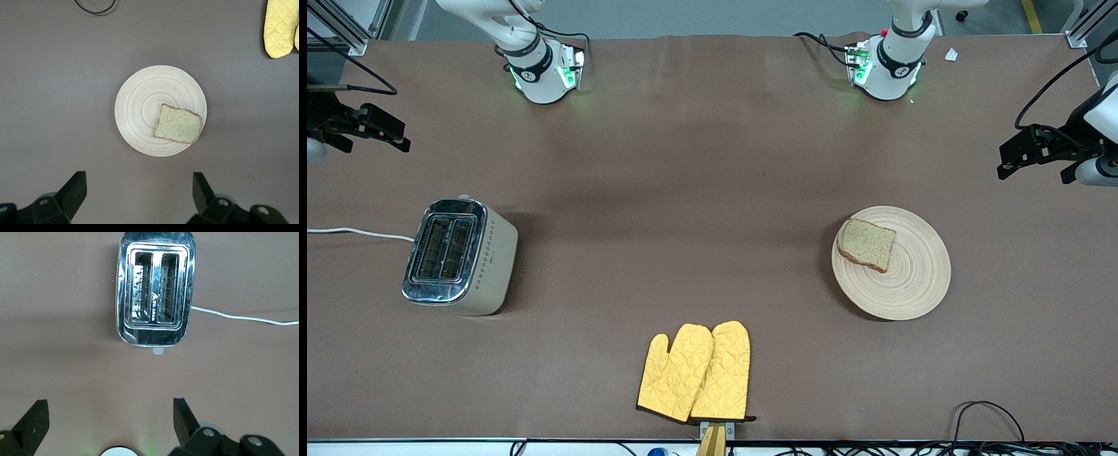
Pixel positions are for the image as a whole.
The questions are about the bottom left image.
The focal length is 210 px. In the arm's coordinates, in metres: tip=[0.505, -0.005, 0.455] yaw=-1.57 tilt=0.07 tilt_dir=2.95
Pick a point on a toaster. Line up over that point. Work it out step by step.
Toaster: pixel (155, 283)
Where the gripper would land: (120, 328)
Gap right in the picture ≈ 0.071 m
Gap up in the picture ≈ 0.092 m
Picture right, in the arm's axes = (cos(yaw), sin(yaw)) = (cos(-1.57), sin(-1.57)) = (0.001, -1.000)
Picture up, in the arm's axes = (-sin(yaw), cos(yaw)) = (1.000, 0.001)
Move = gap right · picture right + gap up · picture up = 0.071 · (0.001, -1.000) + 0.092 · (1.000, 0.001) = (0.092, -0.071) m
Target = tip + move = (0.505, -0.005) + (0.092, -0.071) = (0.597, -0.076) m
Distance to move = √(0.092² + (-0.071)²) = 0.116 m
Lined up already (within 0.02 m)? 0.116 ≥ 0.02, so no
